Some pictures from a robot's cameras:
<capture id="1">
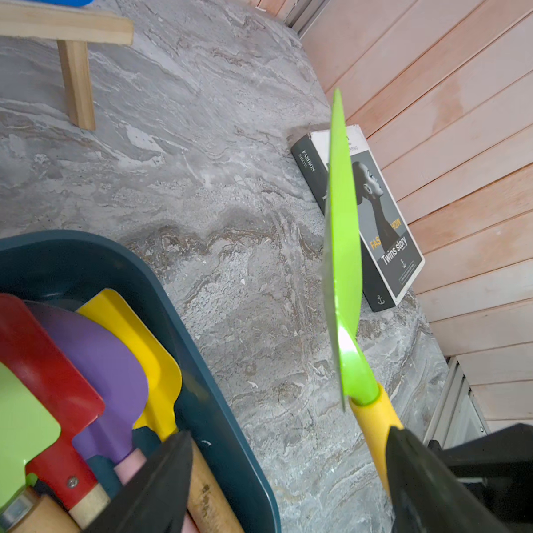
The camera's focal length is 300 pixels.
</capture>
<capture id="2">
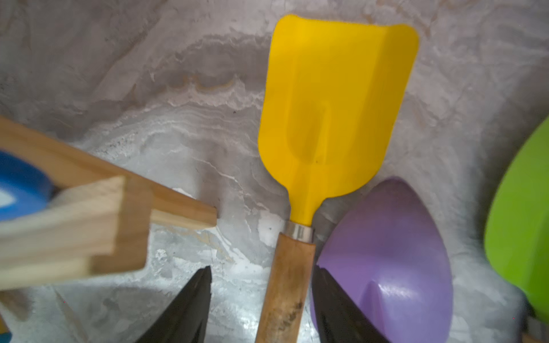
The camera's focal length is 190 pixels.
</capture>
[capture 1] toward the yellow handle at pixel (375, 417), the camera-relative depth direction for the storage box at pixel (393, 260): closer
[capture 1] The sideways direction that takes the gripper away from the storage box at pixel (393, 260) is left.
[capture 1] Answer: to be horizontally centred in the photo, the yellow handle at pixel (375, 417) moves left.
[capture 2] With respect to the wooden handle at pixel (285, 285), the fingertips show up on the left side of the frame.
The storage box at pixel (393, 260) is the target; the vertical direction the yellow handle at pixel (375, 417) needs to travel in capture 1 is up.
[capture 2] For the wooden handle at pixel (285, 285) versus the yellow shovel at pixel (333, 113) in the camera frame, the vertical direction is down.
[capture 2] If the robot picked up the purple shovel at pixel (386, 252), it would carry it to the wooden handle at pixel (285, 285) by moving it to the left in the frame.
